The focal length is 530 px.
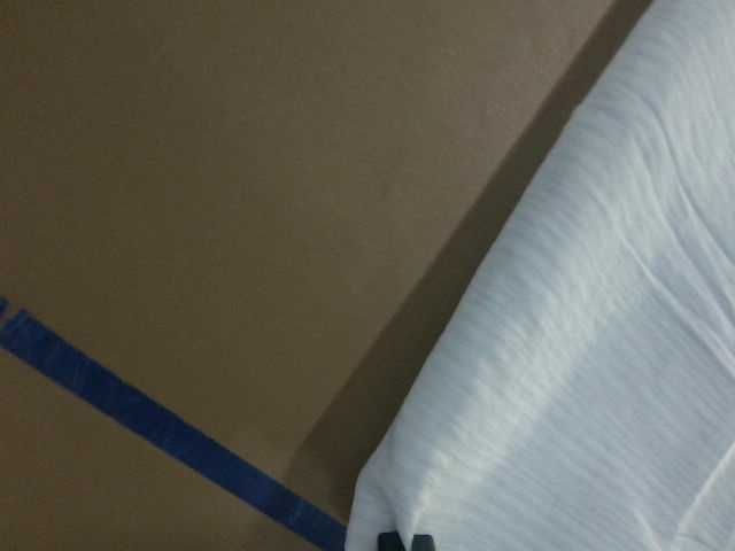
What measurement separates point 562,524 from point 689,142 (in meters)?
0.15

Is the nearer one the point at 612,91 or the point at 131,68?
the point at 131,68

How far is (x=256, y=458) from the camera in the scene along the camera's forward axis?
159 millimetres

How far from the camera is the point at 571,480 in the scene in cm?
19.8

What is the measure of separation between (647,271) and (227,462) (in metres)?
0.16

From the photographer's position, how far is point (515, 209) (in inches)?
6.91

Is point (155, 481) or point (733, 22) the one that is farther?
point (733, 22)

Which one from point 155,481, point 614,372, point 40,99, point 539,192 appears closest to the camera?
point 40,99

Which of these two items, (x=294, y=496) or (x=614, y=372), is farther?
(x=614, y=372)

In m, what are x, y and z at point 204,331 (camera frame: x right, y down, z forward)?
(-0.045, 0.015, 0.149)

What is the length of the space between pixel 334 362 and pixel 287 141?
6.6 cm

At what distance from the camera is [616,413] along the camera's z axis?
0.20 m

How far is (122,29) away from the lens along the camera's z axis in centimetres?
13.1

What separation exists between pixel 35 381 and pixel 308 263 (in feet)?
0.25

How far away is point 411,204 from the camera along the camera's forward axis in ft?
0.54

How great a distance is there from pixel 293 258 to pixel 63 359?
6.5 centimetres

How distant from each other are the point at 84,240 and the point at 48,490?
6.7cm

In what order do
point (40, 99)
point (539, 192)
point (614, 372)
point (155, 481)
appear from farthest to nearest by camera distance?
point (614, 372), point (539, 192), point (155, 481), point (40, 99)

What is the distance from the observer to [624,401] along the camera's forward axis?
202mm

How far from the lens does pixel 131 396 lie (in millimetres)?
145

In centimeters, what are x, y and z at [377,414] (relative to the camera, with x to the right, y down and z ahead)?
(0.3, 4.4, 17.1)

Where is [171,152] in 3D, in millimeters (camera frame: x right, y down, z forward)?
(-51, -33, 139)

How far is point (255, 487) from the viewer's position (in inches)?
6.31
